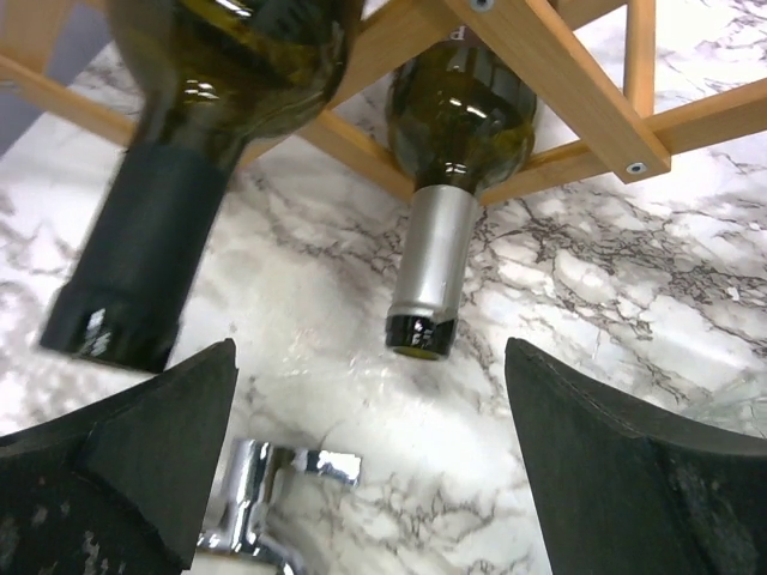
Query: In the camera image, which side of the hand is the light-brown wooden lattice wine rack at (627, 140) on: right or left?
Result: right
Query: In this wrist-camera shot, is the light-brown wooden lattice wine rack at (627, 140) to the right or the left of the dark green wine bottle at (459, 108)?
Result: right
